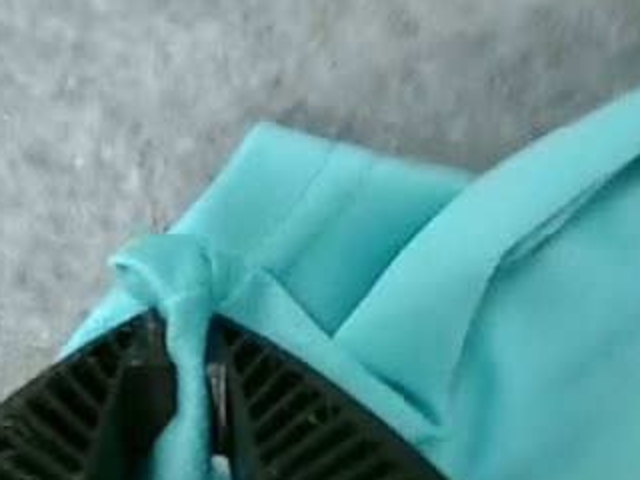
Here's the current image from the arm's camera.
Query: Seen from the camera, which is farther off, point (417, 455) or point (505, 459)? Tell me briefly.
Result: Point (505, 459), by depth.
Query: Based on this photo, what's the distance between point (513, 245) and point (51, 79), in inches? Tell me briefly.
Result: About 3.0 in, straight-line.
Query: What depth would a depth sensor at the camera report for point (513, 245), in inches? Tell me briefly.
Result: That's 5.4 in.
Query: Looking at this photo, what's the depth of point (51, 79), in inches? Tell me briefly.
Result: 5.5 in or so.
Query: Give the depth of point (397, 77) relative to the camera. (Unit: inches) Tell me briefly.
Result: 5.8 in, roughly.
